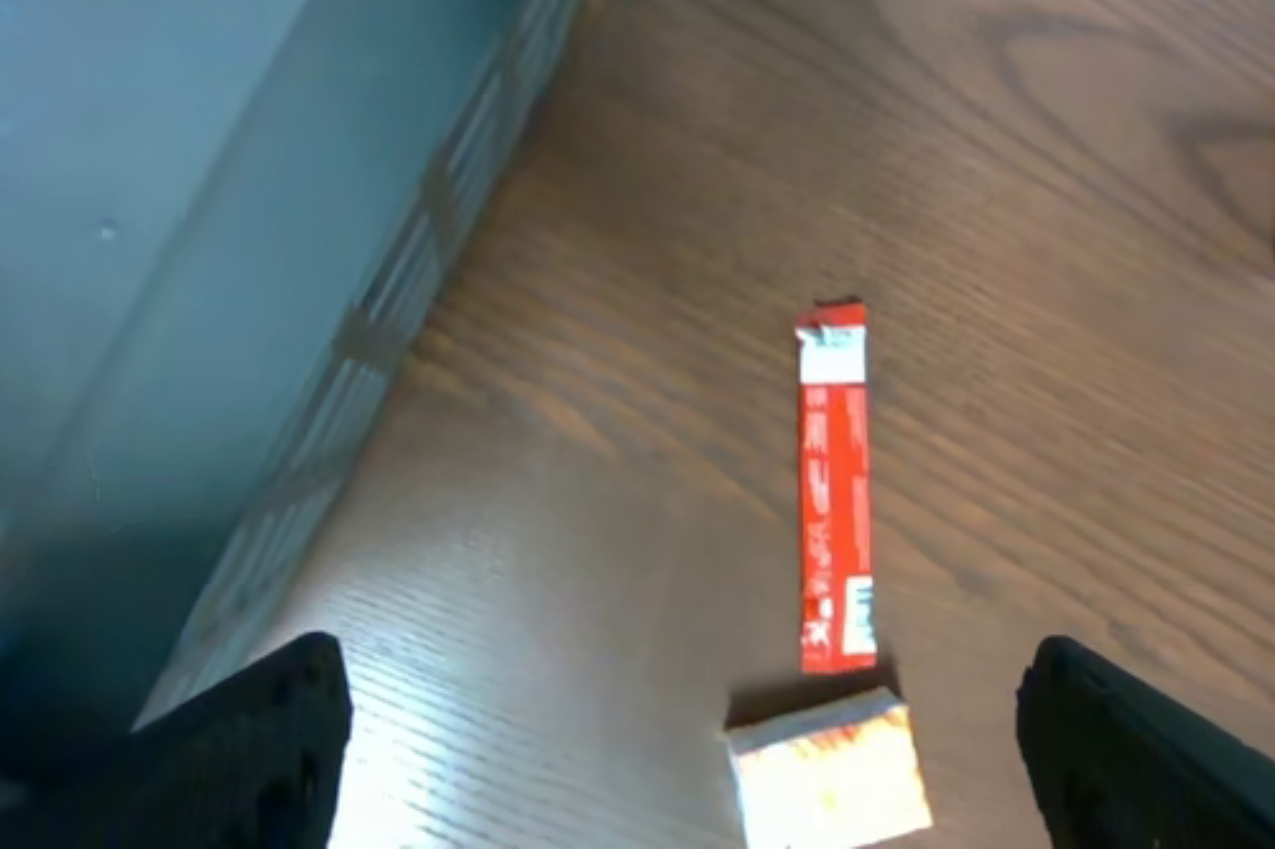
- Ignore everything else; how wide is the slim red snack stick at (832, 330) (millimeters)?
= 28
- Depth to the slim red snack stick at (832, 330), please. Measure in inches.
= 14.2
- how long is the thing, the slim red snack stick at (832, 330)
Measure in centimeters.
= 15.8
